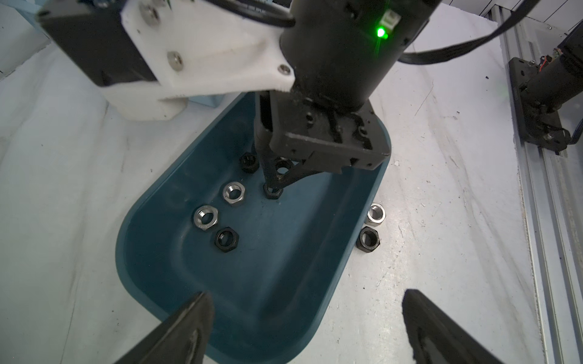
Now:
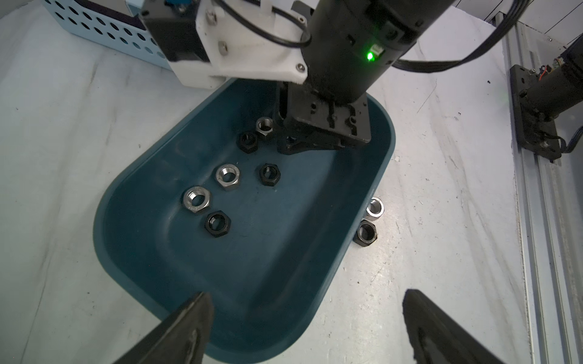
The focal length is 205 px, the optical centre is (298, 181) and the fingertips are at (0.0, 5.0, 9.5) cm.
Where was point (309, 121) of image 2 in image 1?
[307, 137]
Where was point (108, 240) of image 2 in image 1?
[128, 261]
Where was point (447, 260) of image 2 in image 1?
[452, 261]
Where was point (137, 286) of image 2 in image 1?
[156, 305]
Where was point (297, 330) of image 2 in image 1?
[305, 337]
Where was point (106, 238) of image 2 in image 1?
[127, 259]
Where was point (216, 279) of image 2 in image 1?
[228, 292]
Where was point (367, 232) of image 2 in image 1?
[370, 238]
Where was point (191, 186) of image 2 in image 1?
[200, 205]
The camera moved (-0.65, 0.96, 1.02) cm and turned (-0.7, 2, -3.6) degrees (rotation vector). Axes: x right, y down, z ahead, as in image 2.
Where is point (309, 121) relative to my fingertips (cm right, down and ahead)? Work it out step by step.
Same point in image 1: (307, 137)
Lens distortion: small, but non-square pixels can throw off triangulation
Depth ≈ 13.2 cm
Right of the camera ≈ 0.7 cm
Down from the camera ≈ -3.6 cm
From the fingertips = (right, down, depth) − fingertips = (0.7, -3.6, 13.2) − (0.0, 5.0, 9.5) = (0.7, -8.6, 3.7) cm
Between the fingers? no
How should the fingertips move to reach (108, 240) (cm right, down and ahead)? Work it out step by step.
Same point in image 1: (128, 261)
Lens distortion: small, but non-square pixels can throw off triangulation
Depth ≈ 13.0 cm
Right of the camera ≈ -12.1 cm
Down from the camera ≈ 3.5 cm
From the fingertips = (right, down, depth) − fingertips = (-12.1, 3.5, 13.0) − (0.0, 5.0, 9.5) = (-12.1, -1.5, 3.5) cm
Between the fingers? no
